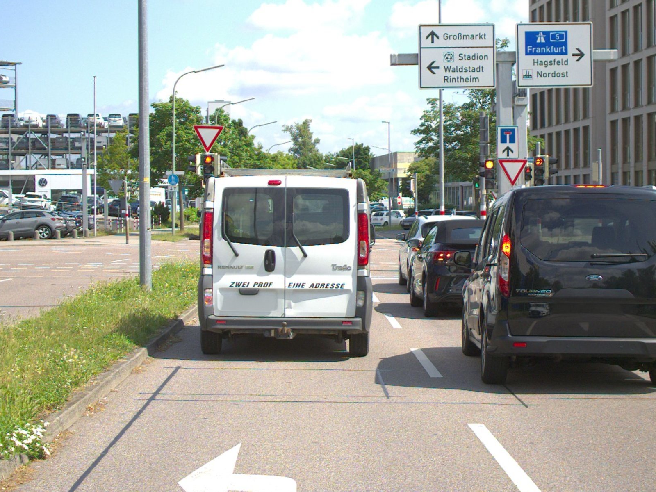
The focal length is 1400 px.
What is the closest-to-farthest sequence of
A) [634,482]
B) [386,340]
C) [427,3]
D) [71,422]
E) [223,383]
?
[634,482] < [71,422] < [223,383] < [386,340] < [427,3]

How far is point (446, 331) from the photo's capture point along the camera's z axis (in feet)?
62.9

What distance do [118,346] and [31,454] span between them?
247 inches

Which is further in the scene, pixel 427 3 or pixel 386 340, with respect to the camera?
pixel 427 3

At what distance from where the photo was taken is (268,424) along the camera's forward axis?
34.1 feet

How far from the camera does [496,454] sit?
9.22 m

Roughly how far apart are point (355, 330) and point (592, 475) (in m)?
6.26

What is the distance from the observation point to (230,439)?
9.72 meters

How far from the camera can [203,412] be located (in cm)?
1100

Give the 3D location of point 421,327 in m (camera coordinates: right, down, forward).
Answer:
(1.31, 1.13, 19.69)

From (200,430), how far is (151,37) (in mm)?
13613

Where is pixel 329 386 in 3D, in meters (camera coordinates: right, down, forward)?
(0.02, 1.28, 12.83)

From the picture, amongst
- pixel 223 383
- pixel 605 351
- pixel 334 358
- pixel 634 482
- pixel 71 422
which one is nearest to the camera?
pixel 634 482

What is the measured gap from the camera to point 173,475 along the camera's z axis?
329 inches

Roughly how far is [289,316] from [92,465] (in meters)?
6.24

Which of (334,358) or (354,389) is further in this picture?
(334,358)

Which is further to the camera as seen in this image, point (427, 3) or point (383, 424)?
point (427, 3)

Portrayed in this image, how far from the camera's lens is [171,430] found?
10051mm

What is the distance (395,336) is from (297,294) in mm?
3712

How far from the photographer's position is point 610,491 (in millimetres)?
8034

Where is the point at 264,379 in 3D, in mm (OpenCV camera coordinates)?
(-606, 1256, 13319)

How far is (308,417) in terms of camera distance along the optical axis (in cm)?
1089

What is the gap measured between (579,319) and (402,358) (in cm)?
356
